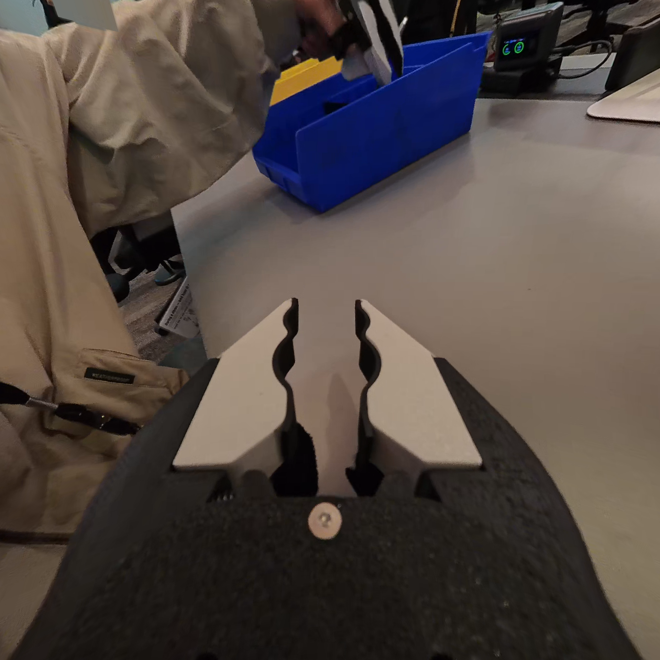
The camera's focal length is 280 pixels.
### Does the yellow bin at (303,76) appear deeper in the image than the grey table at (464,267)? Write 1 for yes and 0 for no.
1

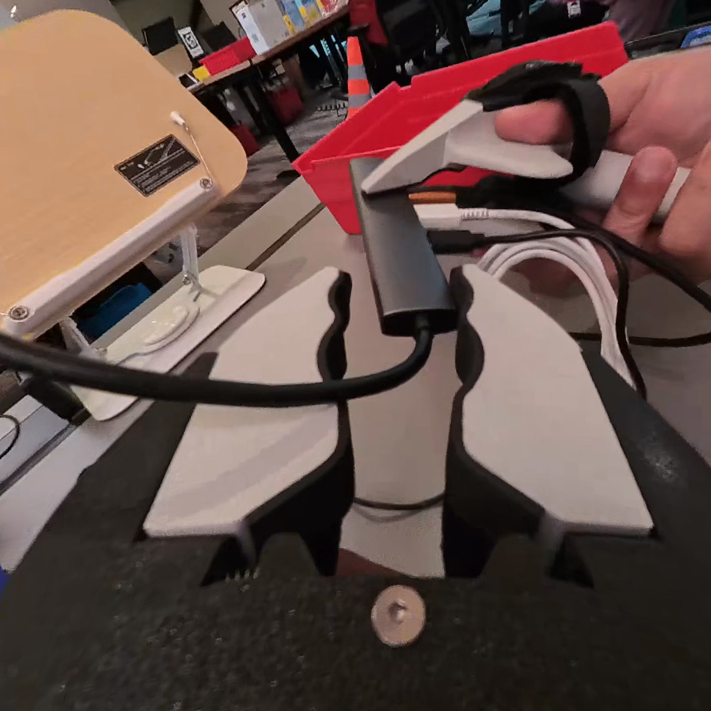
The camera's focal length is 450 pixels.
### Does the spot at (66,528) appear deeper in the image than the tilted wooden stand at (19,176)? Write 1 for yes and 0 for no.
0

